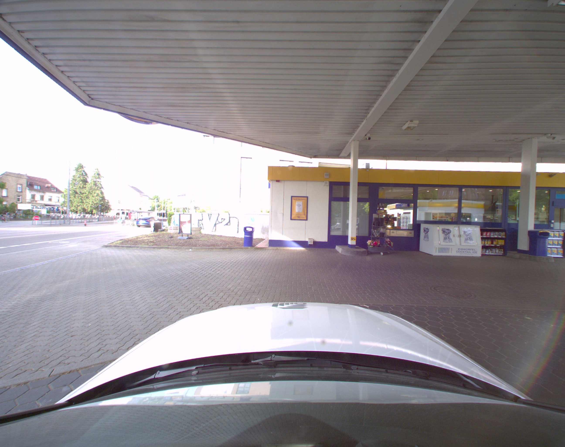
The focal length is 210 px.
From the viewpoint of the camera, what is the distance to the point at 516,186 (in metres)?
8.97

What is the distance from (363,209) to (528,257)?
6028 mm

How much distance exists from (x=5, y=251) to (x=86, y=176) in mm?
74106

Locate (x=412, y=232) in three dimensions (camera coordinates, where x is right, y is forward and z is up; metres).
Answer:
(5.52, 9.23, -0.43)

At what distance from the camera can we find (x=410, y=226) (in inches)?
365

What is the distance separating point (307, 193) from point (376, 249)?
362 cm

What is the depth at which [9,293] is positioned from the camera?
455cm

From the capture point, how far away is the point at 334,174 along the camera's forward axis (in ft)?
30.3

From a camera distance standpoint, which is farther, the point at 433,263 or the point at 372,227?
the point at 372,227

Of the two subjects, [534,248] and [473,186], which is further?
[473,186]

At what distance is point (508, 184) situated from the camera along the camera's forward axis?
898 cm

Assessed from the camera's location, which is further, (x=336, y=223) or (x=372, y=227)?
(x=336, y=223)

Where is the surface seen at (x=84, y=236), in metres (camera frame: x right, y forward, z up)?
(-16.34, 17.08, -1.13)

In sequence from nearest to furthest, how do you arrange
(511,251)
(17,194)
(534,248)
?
1. (534,248)
2. (511,251)
3. (17,194)

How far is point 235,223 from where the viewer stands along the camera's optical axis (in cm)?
1597

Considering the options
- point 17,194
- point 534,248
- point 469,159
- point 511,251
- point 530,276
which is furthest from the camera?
point 17,194

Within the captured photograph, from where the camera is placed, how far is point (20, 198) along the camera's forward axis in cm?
6047

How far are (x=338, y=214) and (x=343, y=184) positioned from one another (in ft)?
4.37

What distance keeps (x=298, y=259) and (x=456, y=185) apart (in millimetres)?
7689

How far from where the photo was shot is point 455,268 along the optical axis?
6400mm

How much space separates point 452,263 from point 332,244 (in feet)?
13.8

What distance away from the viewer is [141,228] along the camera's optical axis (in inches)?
1152

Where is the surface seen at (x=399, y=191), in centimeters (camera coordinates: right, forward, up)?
(544, 1018, 145)
